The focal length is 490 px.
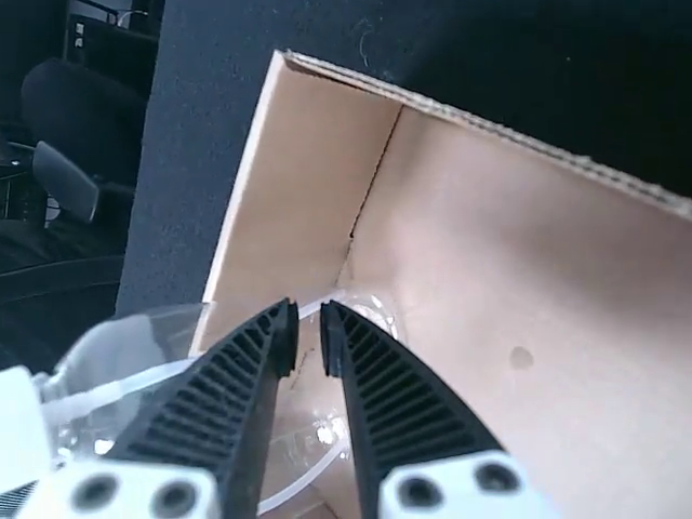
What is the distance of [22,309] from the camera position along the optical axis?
512 millimetres

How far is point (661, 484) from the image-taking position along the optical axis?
114 mm

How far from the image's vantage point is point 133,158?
615 millimetres

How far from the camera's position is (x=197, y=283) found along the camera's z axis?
0.248 meters

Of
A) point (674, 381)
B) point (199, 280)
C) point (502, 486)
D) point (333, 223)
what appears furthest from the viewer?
point (199, 280)

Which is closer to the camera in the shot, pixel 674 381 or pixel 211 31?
pixel 674 381

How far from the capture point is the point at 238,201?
0.136 meters

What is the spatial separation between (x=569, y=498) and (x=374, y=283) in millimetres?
83

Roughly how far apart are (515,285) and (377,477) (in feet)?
0.236

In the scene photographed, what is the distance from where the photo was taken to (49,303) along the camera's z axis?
53.5 cm

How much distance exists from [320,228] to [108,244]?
0.540 metres

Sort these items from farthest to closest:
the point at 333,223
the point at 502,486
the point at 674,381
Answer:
the point at 333,223 → the point at 674,381 → the point at 502,486

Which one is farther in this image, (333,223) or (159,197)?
(159,197)

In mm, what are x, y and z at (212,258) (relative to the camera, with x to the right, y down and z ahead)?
(-60, 1, 237)

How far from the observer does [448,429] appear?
0.298ft

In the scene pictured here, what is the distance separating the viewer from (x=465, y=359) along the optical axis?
0.486 feet

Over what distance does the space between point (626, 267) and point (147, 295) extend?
245mm

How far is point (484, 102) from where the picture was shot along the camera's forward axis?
13.5 centimetres

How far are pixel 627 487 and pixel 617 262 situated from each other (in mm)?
55

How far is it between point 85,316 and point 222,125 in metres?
0.428

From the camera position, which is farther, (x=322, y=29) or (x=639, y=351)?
(x=322, y=29)

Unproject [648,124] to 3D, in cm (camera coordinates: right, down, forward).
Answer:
(6.9, -2.9, 11.0)

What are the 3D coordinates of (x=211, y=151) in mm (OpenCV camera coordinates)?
(-58, -48, 227)
